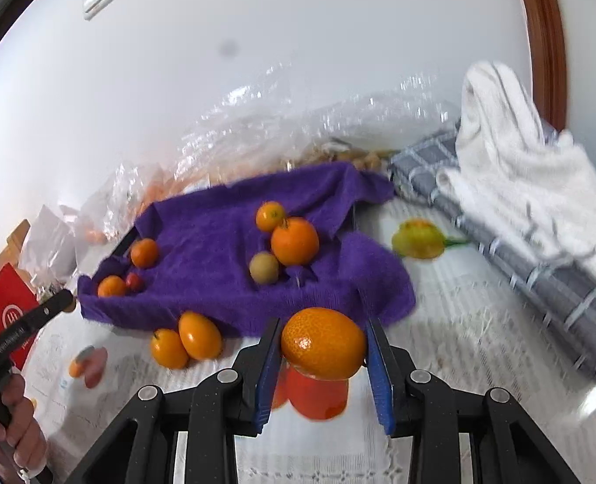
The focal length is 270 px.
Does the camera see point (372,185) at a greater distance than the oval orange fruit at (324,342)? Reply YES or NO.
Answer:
YES
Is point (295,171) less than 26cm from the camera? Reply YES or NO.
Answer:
NO
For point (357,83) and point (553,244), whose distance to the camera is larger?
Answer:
point (357,83)
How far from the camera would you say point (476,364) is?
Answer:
around 13.0cm
